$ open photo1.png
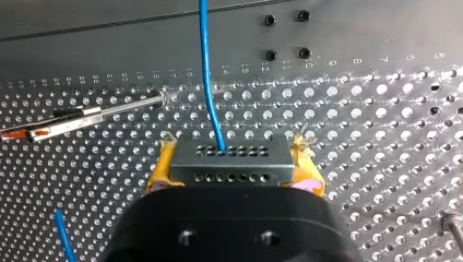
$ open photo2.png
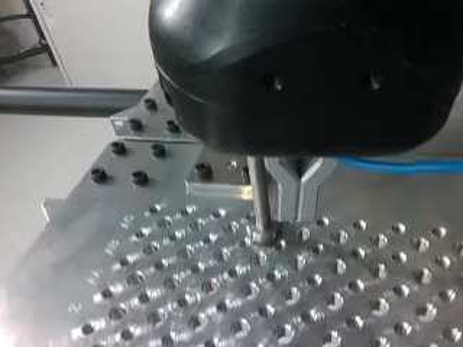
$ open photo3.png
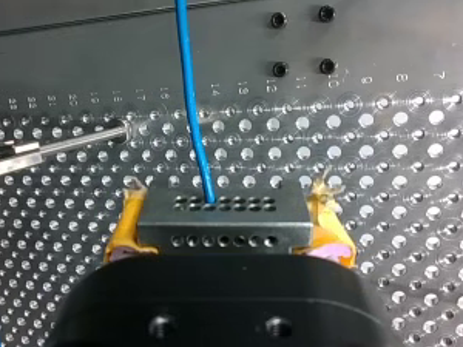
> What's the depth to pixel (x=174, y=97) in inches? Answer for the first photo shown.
Roughly 13.9 in.
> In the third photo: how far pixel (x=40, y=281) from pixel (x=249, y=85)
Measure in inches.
Roughly 10.5 in.
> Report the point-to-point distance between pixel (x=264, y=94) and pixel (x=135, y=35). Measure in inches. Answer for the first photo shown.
Roughly 6.0 in.
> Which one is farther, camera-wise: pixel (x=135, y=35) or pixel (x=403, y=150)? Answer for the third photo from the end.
Pixel (x=135, y=35).
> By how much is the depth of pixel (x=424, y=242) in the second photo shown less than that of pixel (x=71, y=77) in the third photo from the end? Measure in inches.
6.7 in.
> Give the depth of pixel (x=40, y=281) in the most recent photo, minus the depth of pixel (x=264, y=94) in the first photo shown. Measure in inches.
4.2 in.
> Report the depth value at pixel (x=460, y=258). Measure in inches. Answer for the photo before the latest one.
Roughly 8.2 in.
